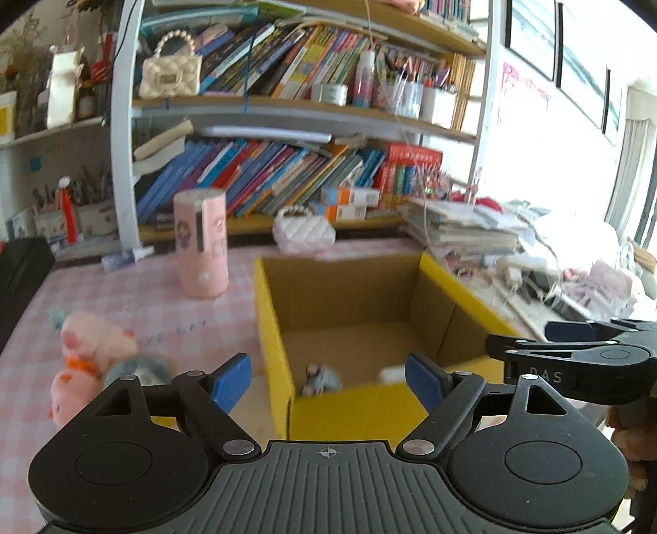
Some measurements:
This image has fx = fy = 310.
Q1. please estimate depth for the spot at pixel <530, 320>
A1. 507 millimetres.

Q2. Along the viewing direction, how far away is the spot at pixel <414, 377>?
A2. 128 millimetres.

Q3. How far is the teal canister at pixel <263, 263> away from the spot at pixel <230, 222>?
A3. No teal canister in view.

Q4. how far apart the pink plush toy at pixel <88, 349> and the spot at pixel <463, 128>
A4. 1064 millimetres.

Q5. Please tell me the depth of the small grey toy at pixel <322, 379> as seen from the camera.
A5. 333 millimetres.

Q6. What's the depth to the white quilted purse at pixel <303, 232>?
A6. 649 millimetres.

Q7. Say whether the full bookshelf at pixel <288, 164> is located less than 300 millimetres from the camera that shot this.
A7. Nope.

